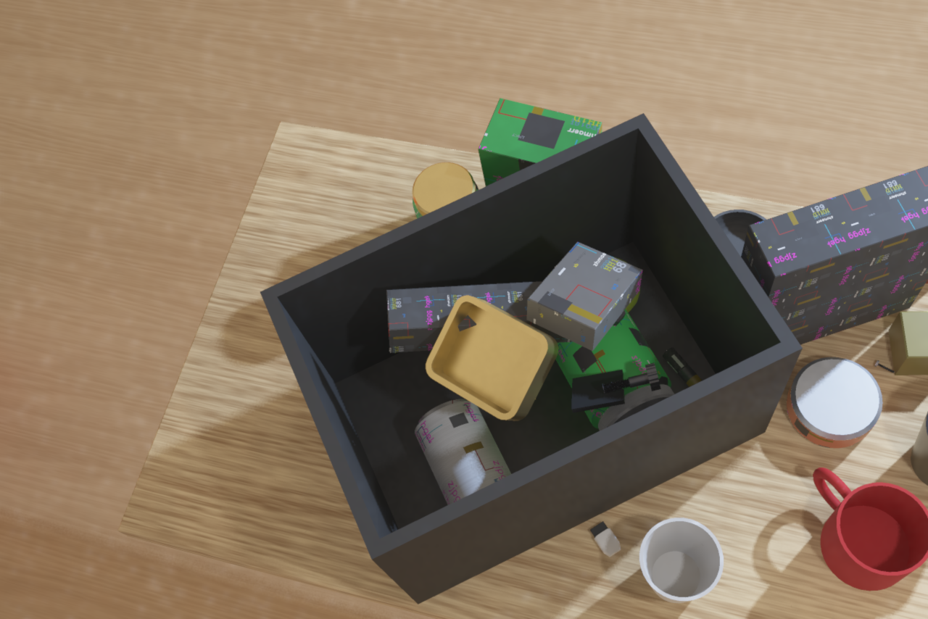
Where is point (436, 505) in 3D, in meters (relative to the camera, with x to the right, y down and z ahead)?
(-0.028, 0.196, 1.042)

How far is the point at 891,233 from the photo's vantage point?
0.89m

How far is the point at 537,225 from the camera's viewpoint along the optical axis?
101.2 centimetres

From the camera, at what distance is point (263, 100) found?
2195mm

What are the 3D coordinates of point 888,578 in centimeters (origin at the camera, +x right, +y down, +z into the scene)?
(36.6, 23.2, 90.2)

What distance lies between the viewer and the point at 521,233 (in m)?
1.01

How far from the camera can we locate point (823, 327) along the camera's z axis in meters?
1.04

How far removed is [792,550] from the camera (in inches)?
38.76

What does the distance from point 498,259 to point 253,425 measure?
317 millimetres

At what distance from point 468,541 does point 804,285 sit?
371 millimetres

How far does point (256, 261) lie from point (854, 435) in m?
0.66

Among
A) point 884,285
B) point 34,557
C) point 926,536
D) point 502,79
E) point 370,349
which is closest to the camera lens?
point 926,536

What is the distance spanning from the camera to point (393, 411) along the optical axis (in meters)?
1.09

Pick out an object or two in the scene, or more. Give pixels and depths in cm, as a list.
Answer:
- tile [594,391]: 93.3 cm
- can [834,402]: 100.2 cm

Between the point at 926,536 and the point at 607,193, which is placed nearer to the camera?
the point at 926,536

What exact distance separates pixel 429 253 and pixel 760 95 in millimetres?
1297

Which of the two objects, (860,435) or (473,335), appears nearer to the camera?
(473,335)

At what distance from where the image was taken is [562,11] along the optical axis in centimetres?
219.4
